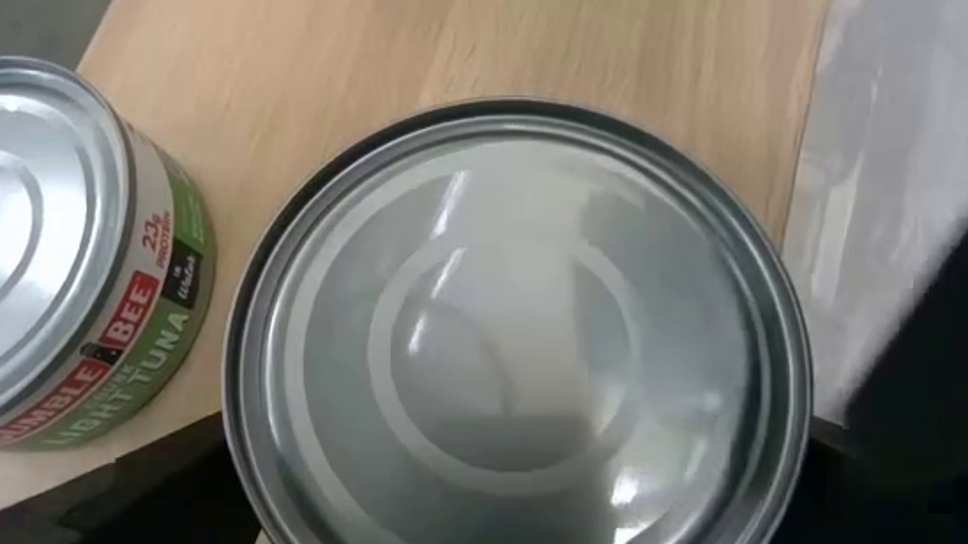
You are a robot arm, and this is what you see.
Lining the jaws up with the silver-lidded green-label can at (4,272) requires a translation of 8.8 cm left and 2.9 cm up.
The range from the camera to the silver-lidded green-label can at (4,272) is 9.8 cm.
